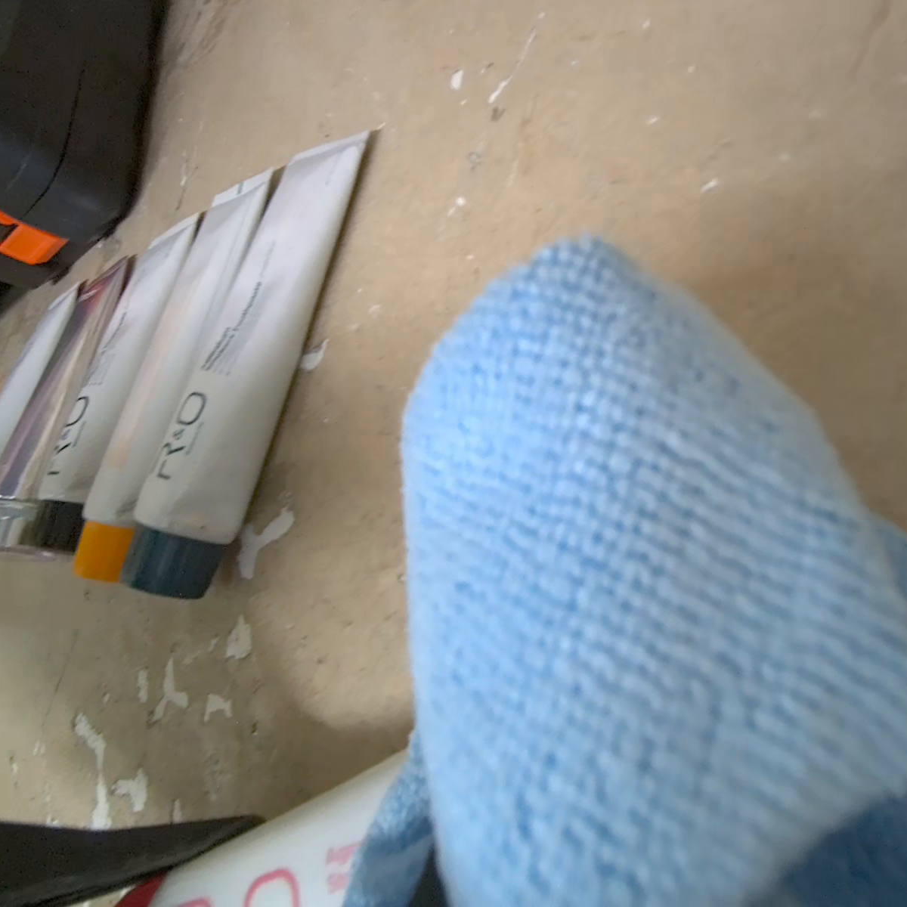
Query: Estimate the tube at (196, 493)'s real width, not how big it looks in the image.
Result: 3.5 cm
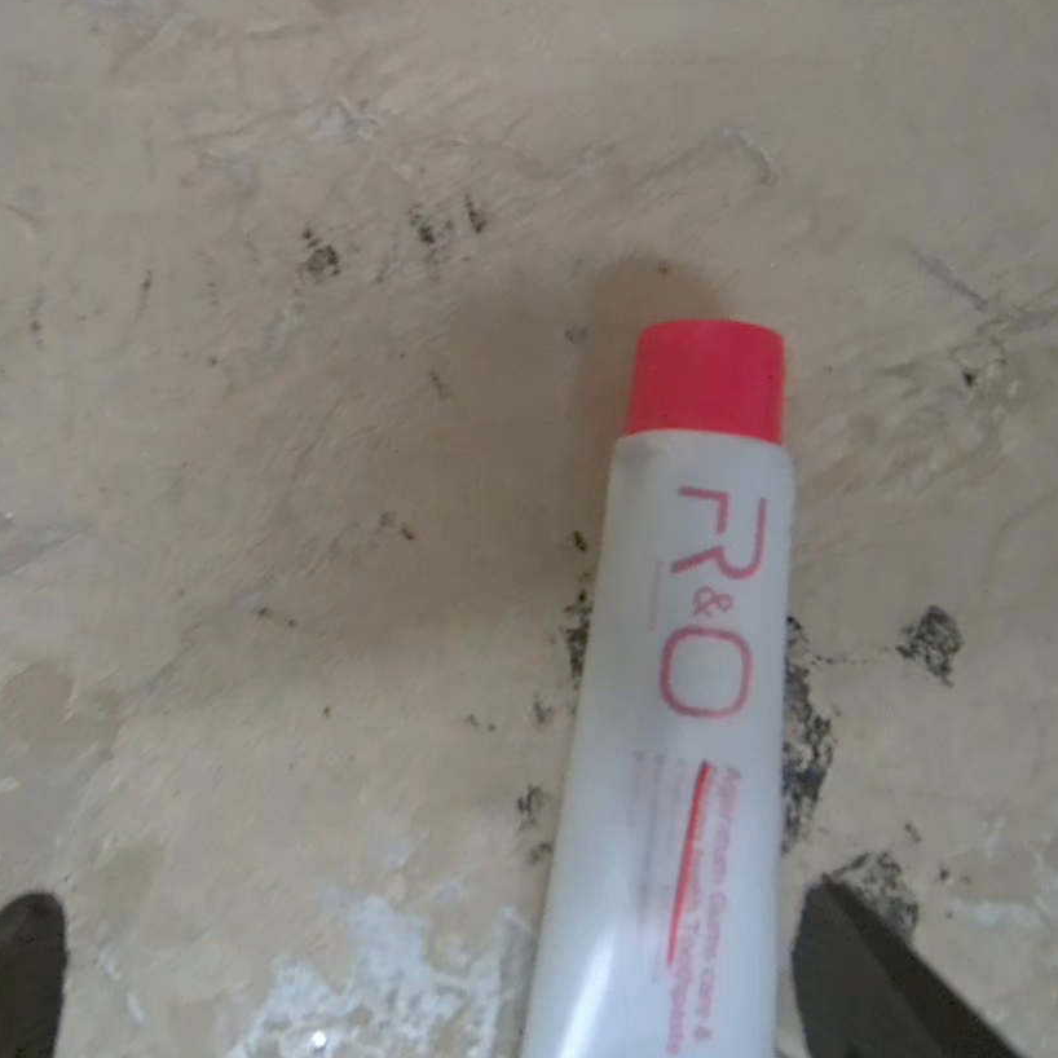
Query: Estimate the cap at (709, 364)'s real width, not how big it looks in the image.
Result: 2.5 cm
